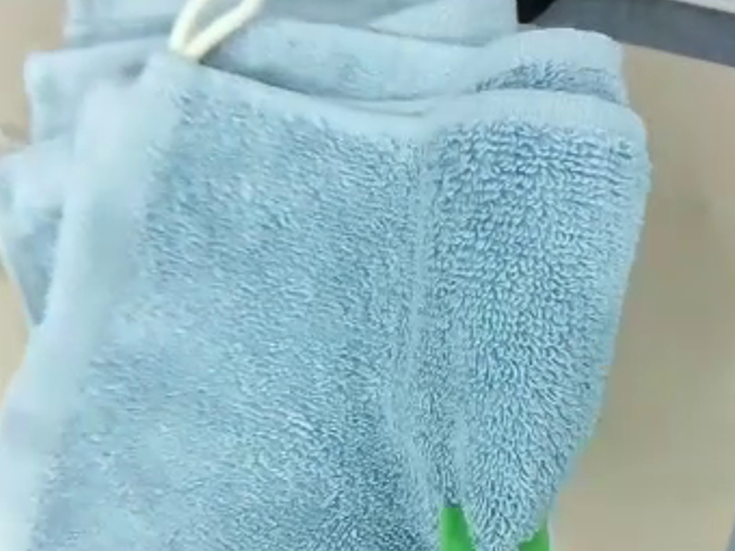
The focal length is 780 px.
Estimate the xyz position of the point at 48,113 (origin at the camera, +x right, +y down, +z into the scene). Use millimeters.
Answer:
(-109, -56, 250)

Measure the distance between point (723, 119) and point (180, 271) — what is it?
170mm

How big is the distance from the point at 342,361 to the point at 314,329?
0.43 inches

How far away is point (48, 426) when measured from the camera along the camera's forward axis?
20.8 centimetres

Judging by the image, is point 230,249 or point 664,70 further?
point 664,70

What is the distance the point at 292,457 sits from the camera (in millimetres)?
195

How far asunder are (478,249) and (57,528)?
0.482ft

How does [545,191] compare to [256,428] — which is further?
[256,428]

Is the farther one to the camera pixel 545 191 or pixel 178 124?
pixel 178 124

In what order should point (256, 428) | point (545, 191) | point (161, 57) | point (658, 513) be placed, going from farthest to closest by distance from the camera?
point (658, 513), point (161, 57), point (256, 428), point (545, 191)

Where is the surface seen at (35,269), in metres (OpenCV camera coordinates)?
(-0.111, -0.004, 0.248)

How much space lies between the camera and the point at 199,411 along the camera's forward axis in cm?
20.1

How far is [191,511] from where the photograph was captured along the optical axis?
0.654 ft

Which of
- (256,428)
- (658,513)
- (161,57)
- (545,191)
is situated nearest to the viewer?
(545,191)

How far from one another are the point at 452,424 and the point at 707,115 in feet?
0.488

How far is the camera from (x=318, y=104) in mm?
201

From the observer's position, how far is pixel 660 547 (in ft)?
0.821

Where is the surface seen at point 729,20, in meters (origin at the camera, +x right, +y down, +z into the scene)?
(0.511, -0.384, 1.015)

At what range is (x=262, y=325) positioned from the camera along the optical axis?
20.0 cm

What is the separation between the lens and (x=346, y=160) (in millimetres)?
195

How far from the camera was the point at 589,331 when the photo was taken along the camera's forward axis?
0.451 feet

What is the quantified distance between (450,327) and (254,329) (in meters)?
0.072

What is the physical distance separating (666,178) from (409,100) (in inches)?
3.41
